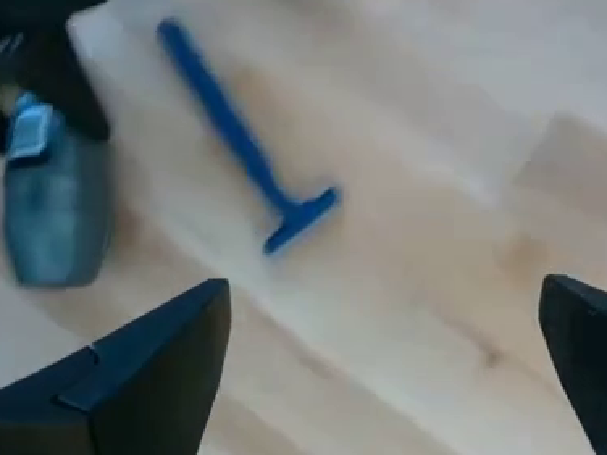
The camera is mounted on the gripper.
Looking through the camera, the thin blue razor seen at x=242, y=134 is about 22.2cm away.
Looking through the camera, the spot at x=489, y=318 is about 20.1cm away.
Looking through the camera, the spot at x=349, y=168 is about 21.7cm away.
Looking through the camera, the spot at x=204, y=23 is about 23.8cm away.
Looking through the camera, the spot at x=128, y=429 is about 6.8cm away.
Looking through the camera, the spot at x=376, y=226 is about 21.5cm away.
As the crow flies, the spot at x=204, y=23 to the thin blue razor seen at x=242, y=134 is 5.8cm.
